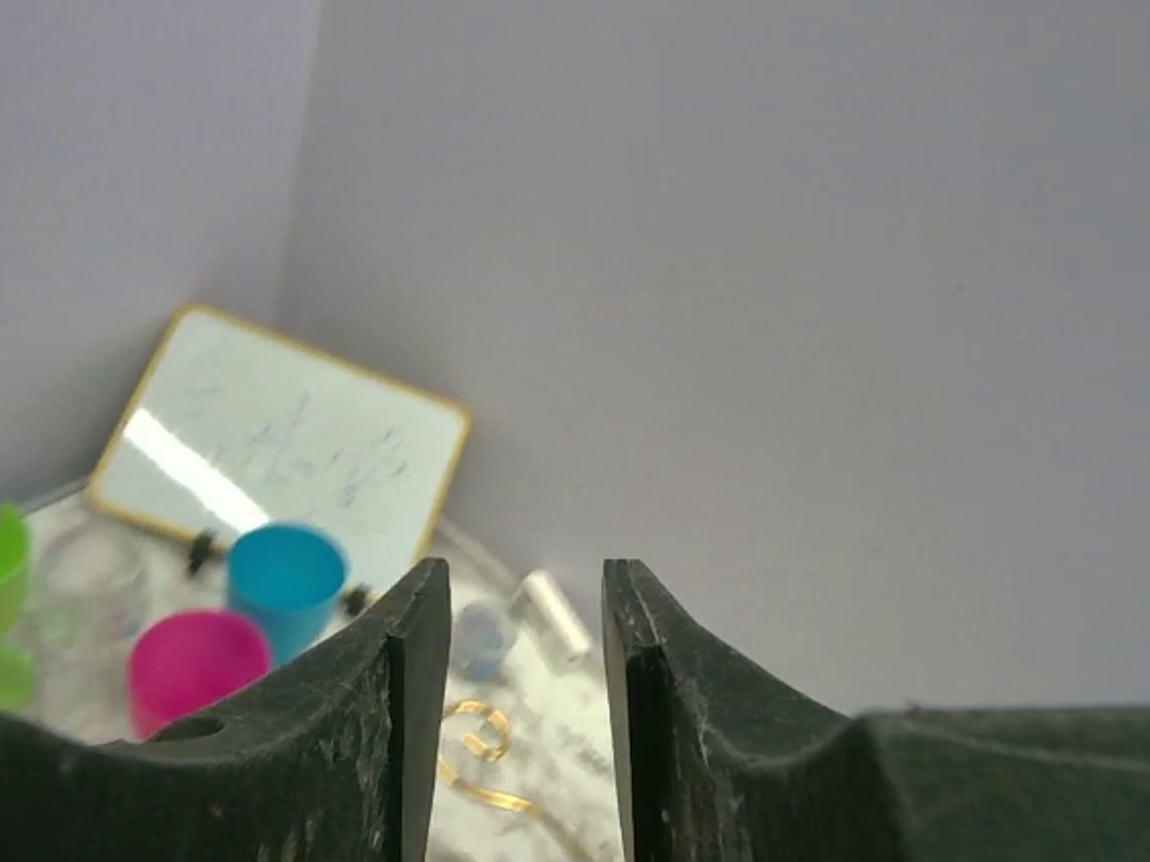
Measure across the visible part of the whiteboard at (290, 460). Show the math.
Real size ≈ 29.8 cm
Edges: (132, 399), (435, 517)
Size in pixels = √((435 − 132)² + (517 − 399)²) = 325 px
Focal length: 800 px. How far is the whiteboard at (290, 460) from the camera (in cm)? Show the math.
Distance from the camera = focal length × real size / size in pixels = 800 × 29.8 / 325 = 73.4 cm
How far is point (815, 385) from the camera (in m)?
0.62
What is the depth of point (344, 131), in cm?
74.4
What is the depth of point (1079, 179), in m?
0.48
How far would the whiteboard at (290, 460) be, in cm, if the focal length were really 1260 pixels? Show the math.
Distance from the camera = focal length × real size / size in pixels = 1260 × 29.8 / 325 = 115.5 cm
